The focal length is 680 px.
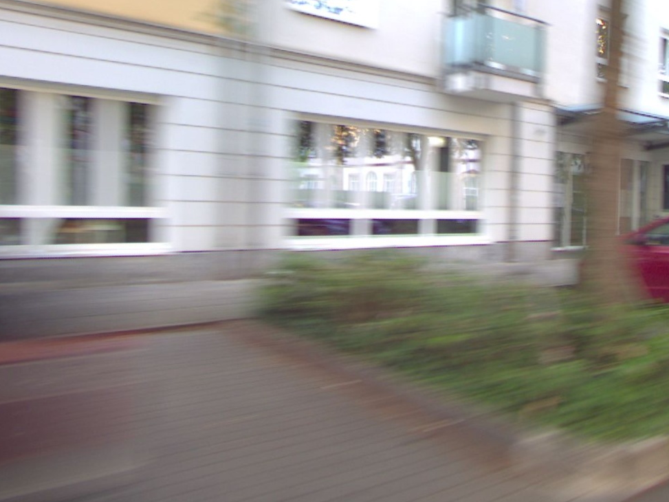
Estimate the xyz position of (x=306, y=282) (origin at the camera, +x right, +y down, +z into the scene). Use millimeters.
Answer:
(-265, 298, 6711)

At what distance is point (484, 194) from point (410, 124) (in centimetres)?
226

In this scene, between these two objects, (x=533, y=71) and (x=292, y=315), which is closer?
(x=292, y=315)

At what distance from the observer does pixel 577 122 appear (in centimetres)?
1563

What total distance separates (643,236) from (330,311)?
4673 millimetres

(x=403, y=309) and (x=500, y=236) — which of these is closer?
(x=403, y=309)

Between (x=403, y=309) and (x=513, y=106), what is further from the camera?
(x=513, y=106)

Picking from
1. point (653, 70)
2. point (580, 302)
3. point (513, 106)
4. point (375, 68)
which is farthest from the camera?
point (653, 70)

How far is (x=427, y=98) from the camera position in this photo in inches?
453

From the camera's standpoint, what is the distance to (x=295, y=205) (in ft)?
34.2

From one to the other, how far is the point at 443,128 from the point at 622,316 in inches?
195

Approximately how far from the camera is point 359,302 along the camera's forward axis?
20.9 ft

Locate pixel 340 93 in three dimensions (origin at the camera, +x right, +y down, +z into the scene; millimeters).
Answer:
(97, -2352, 10494)

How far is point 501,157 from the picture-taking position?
1275cm

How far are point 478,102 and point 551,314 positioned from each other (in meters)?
6.90

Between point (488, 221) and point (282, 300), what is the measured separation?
7056mm

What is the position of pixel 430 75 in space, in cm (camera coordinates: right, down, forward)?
(165, -289, 1152)

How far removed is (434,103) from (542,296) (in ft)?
23.2

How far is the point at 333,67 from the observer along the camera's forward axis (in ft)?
34.0

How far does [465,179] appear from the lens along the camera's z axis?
1258cm

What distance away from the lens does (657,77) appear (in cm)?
1592

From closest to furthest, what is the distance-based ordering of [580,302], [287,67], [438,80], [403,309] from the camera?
[580,302]
[403,309]
[287,67]
[438,80]

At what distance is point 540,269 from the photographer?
472 centimetres
